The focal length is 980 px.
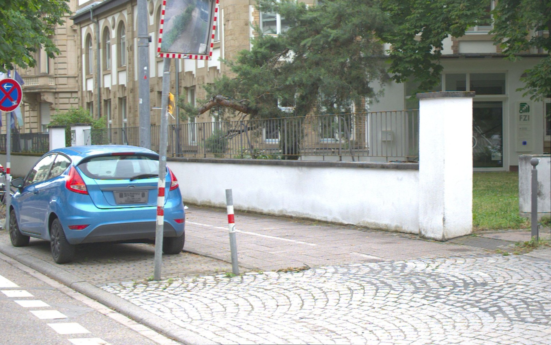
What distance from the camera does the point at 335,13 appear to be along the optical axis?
1081 inches

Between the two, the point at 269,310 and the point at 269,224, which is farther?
the point at 269,224

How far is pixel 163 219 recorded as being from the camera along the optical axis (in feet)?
33.1

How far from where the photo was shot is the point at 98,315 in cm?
899

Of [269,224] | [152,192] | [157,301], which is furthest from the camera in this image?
[269,224]

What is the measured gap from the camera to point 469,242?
12.6 metres

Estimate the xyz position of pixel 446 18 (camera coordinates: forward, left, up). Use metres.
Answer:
(25.61, -4.50, 3.89)

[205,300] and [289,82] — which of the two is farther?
[289,82]

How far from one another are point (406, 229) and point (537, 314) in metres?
5.59

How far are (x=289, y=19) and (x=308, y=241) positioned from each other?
2150 cm

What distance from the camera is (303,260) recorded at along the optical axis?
461 inches

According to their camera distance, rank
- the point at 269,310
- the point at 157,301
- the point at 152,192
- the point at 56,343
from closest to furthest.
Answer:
the point at 56,343 → the point at 269,310 → the point at 157,301 → the point at 152,192

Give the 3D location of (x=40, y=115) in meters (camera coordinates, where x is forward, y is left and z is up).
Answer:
(62.76, 14.89, 3.40)

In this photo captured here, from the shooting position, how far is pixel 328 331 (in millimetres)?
8105

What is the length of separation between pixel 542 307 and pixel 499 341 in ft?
3.86

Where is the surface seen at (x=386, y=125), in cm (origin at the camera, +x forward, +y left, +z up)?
(3179, -366, 140)

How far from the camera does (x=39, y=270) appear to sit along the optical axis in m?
12.1

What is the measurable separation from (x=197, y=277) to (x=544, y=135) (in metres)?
22.9

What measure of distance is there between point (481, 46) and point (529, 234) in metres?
21.3

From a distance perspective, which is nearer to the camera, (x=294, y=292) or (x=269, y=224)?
(x=294, y=292)

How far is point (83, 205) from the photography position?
471 inches

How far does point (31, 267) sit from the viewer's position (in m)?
12.5

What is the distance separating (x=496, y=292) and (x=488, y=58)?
23205mm
